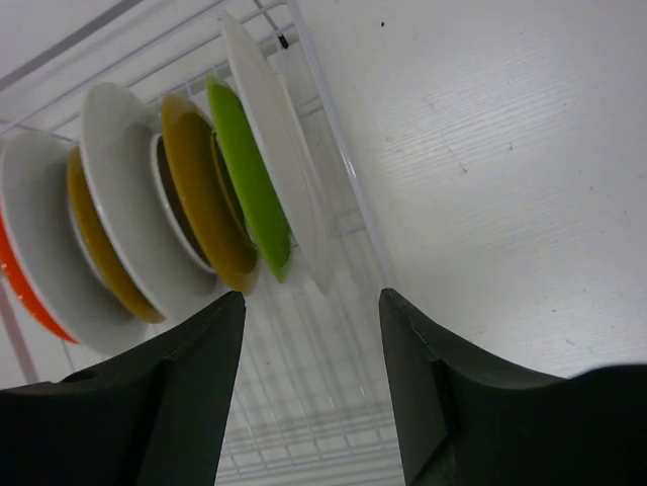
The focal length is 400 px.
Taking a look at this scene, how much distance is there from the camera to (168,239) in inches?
9.05

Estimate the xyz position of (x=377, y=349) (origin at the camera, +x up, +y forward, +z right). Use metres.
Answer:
(-0.092, 0.354, 0.046)

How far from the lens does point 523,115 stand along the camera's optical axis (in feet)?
0.981

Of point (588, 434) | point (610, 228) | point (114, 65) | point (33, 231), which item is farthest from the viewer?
point (114, 65)

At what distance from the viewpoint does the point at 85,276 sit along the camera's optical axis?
249 mm

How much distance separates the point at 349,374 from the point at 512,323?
0.481ft

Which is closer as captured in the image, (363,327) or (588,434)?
(588,434)

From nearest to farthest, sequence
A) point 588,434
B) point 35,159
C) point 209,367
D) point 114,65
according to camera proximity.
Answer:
point 588,434 < point 209,367 < point 35,159 < point 114,65

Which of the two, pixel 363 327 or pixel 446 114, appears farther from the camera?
pixel 363 327

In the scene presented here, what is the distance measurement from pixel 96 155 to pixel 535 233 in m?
0.301

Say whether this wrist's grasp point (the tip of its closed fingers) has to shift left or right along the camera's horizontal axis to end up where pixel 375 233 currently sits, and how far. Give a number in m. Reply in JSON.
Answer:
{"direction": "right", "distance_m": 0.047}

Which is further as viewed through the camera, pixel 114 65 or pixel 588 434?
pixel 114 65

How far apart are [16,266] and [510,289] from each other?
337 mm

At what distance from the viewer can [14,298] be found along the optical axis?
45.8 cm

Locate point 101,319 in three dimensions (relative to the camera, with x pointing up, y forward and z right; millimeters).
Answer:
(-48, 258, -146)

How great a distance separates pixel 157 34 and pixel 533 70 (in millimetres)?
325

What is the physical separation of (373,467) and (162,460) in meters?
0.352

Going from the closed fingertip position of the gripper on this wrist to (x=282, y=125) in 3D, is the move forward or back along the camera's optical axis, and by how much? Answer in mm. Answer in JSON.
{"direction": "forward", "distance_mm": 56}

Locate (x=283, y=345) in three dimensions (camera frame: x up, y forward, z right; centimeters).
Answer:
(-9.4, 37.7, -3.9)

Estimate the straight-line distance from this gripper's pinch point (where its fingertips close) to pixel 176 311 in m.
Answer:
0.115

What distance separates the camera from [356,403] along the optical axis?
0.367 m

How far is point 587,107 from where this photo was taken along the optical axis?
11.34 inches

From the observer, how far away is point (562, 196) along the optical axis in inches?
11.78

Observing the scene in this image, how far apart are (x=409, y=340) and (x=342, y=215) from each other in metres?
0.252

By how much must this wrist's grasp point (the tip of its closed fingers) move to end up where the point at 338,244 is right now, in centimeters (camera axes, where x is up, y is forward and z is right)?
(2.0, 19.9, 1.6)

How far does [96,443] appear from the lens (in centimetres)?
5.6

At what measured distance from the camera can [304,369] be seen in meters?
0.375
